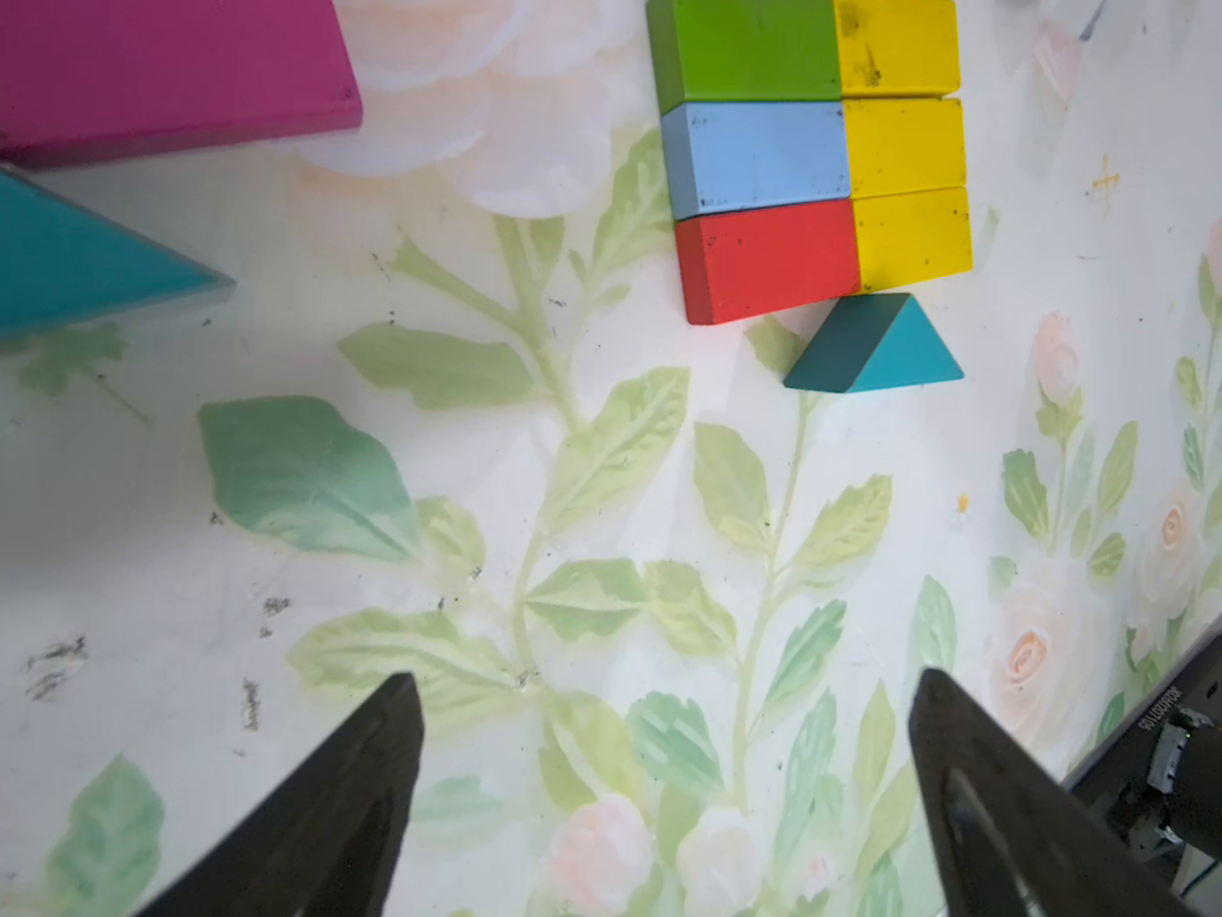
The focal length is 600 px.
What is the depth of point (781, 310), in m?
0.188
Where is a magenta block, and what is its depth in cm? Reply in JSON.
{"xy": [134, 50], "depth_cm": 11.1}
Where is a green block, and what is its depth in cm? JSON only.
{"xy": [745, 46], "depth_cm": 17.6}
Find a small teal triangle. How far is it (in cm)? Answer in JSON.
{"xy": [888, 351], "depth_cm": 19.1}
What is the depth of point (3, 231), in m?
0.093
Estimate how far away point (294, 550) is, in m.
0.140
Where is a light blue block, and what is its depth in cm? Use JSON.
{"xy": [758, 158], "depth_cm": 18.0}
